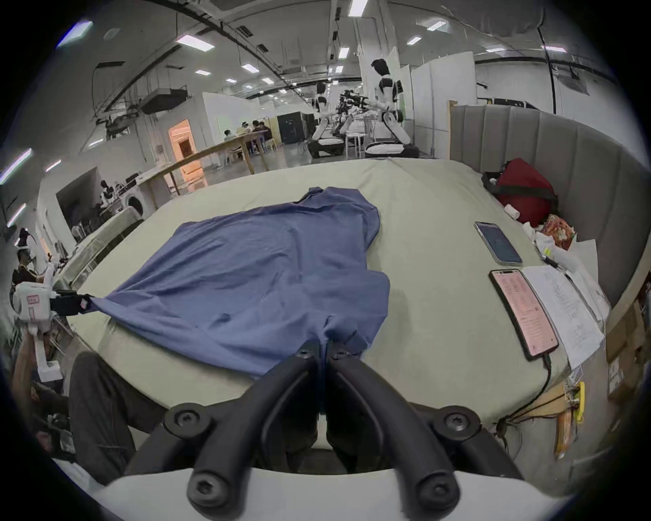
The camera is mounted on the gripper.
Point [174, 145] lies at roughly 4962 mm from the camera.
In terms of distance to the camera, between point [249, 168] and point [324, 118] the larger belongs to point [324, 118].
In this image, the depth of point [412, 332] is roughly 204 mm.
Between point [360, 178] and point [470, 286], the one lying at greater depth is point [360, 178].
The distance between the lens and point [465, 331] is 188 mm.
Point [465, 331] and point [360, 178] are 623 mm apart.
